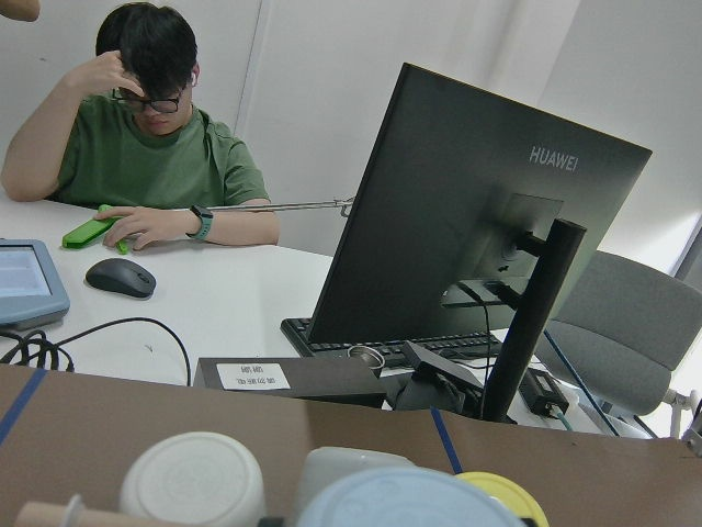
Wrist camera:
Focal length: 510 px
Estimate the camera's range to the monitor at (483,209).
0.604 metres
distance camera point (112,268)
0.816 metres
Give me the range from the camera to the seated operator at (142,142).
1.150 metres
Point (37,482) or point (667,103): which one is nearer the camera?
point (37,482)
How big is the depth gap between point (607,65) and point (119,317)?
0.976 metres
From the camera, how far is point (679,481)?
0.588 metres
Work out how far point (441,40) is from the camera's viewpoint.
2.257 metres
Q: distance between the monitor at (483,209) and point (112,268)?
0.586 metres
